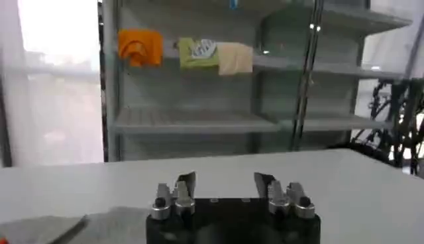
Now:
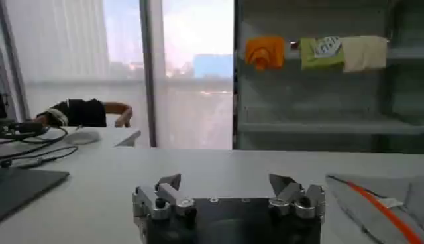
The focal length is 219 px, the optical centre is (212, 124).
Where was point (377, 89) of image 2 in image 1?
[251, 92]
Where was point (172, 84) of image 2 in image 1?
[33, 75]
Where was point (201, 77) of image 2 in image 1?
[75, 69]
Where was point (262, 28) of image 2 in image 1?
[145, 21]
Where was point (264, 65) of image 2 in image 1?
[139, 61]
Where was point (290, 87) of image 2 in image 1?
[176, 86]
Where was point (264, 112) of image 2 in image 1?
[148, 112]
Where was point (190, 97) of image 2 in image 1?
[61, 93]
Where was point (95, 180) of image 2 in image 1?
out of view
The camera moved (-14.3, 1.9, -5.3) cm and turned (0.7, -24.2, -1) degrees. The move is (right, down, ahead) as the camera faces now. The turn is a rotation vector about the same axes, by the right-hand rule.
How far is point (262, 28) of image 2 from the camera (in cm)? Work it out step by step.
In image 1: (145, 21)
Lens distortion: small
Without the rotation = (145, 21) rotated by (-0.7, 24.2, 1) degrees = (241, 27)
Parallax in x = 241 − 262 = -21 px
Pixels from centre = 241 − 212 = 29 px
Depth = (focal length × move right − pixels from centre × move ahead) / parallax = (219 × (-14.3) − 29 × (-5.3)) / (-21) = (-3131.7 − (-153.7)) / (-21) = -2978 / (-21) = 141.8 cm
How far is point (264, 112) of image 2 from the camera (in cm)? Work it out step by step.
In image 1: (148, 112)
Lens distortion: small
Without the rotation = (148, 112) rotated by (-0.7, 24.2, 1) degrees = (243, 115)
Parallax in x = 243 − 264 = -21 px
Pixels from centre = 243 − 212 = 31 px
Depth = (focal length × move right − pixels from centre × move ahead) / parallax = (219 × (-14.3) − 31 × (-5.3)) / (-21) = (-3131.7 − (-164.3)) / (-21) = -2967.4 / (-21) = 141.3 cm
